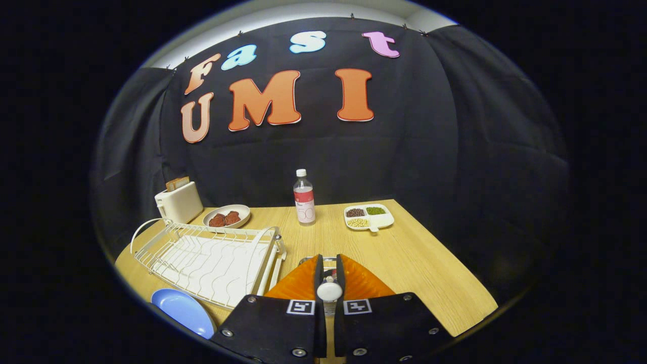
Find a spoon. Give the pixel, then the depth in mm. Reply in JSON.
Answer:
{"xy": [328, 289], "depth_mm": 80}

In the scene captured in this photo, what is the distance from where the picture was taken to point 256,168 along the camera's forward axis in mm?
673

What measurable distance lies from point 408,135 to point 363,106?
23.4 centimetres

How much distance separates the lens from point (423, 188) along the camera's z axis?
670 millimetres

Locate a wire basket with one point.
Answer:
[323, 261]

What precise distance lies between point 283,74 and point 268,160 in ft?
1.45

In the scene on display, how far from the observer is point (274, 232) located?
323 millimetres

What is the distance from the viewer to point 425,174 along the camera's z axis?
0.65 meters

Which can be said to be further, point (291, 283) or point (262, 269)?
point (262, 269)

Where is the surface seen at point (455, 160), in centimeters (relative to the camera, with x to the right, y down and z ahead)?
(59.8, -15.2, 59.6)

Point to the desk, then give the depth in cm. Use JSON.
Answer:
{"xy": [414, 263], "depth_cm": 28.7}

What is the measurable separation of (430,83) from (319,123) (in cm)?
59.3

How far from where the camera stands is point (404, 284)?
23.2 cm

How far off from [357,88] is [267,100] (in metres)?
0.38

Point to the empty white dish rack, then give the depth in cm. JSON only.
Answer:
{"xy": [212, 261], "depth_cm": 29.6}

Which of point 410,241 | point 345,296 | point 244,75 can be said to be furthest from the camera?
point 244,75

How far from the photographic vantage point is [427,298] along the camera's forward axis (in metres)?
0.18

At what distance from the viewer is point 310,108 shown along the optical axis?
583 mm

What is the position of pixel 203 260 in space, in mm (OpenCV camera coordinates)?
(-316, 208, 293)

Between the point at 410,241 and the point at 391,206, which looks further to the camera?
the point at 391,206

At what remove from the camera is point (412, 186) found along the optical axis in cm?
68.0
